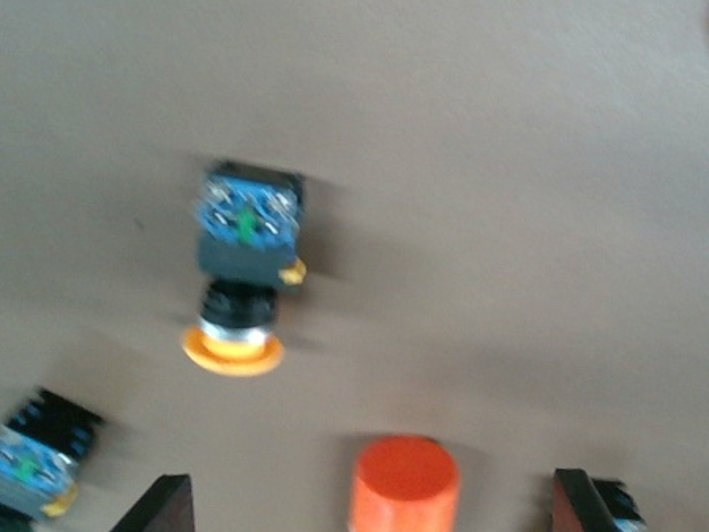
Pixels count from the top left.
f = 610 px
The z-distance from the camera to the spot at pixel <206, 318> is 242 millimeters.
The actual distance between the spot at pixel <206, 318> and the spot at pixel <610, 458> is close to 204 millimeters.
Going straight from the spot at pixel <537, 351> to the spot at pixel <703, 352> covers 78 millimeters.
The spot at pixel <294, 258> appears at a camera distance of 238 millimeters.
